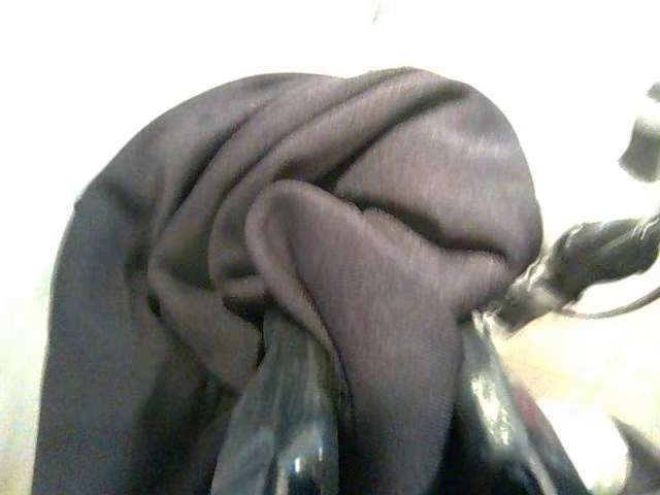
Who's closer to the camera, the spot at (178, 206) or the spot at (451, 169)?

the spot at (451, 169)

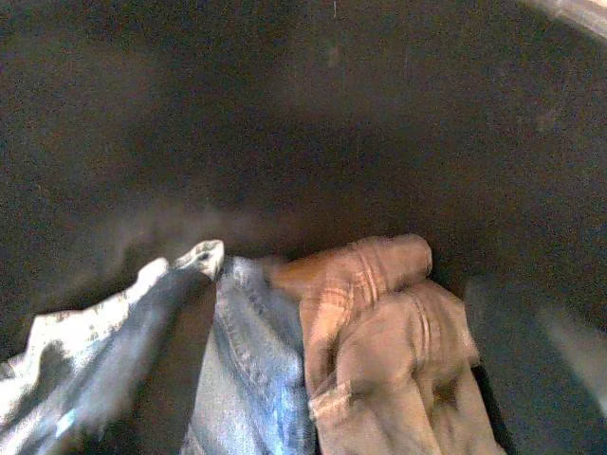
Who's closer to the camera, the spot at (282, 438) or the spot at (50, 354)?

the spot at (282, 438)

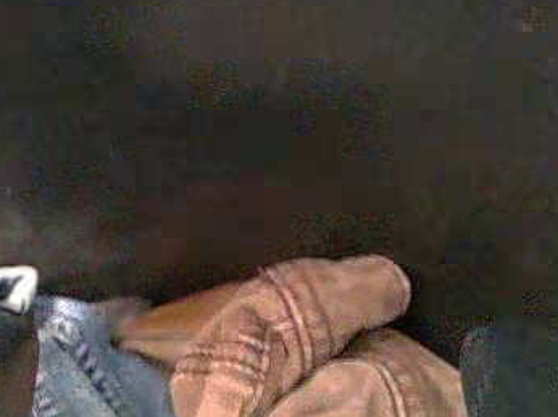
Who's closer to the camera, the spot at (102, 364) or the spot at (484, 144)?

the spot at (484, 144)

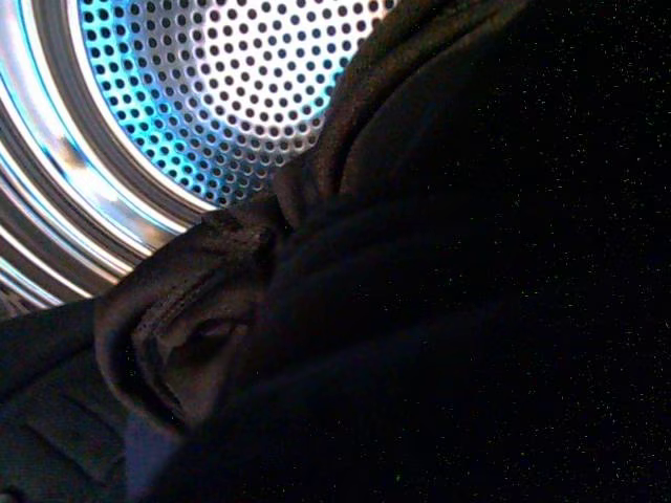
Who's closer to the camera, the spot at (191, 109) or the spot at (223, 482)?

the spot at (223, 482)

